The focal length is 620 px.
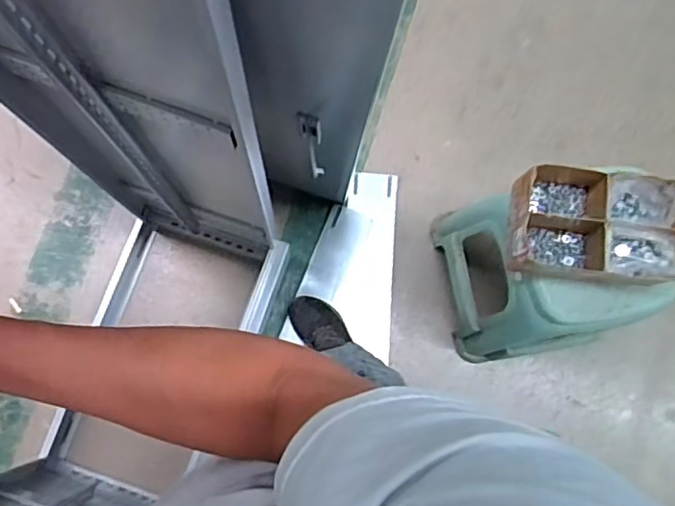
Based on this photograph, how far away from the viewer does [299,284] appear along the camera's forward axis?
153.8cm

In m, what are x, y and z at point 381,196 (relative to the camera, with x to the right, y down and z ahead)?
(0.114, -0.145, 1.590)

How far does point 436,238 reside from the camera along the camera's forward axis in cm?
155.1

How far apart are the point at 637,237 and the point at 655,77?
2.749 ft

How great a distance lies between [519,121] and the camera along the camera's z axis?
1.662 meters

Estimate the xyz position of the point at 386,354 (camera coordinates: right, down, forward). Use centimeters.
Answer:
(12.0, 25.0, 151.7)

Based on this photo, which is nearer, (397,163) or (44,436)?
(44,436)

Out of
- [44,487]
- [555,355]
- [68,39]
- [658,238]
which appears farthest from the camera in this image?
[555,355]

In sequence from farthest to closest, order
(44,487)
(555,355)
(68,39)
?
(555,355), (44,487), (68,39)

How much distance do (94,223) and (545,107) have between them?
1223mm

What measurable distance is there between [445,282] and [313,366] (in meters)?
1.165

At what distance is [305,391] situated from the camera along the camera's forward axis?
399 millimetres

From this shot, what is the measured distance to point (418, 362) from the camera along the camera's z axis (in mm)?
1647

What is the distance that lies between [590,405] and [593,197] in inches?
26.42

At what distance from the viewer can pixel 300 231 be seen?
1550mm

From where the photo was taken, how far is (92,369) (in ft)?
1.401

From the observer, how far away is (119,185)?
1.318 metres

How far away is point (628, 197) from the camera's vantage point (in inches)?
42.85

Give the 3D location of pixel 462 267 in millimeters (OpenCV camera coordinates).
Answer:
(289, 35, 1431)

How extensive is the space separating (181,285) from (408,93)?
2.559 feet

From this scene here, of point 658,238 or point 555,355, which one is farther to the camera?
point 555,355

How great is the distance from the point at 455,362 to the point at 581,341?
307 millimetres

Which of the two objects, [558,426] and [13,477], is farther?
[558,426]
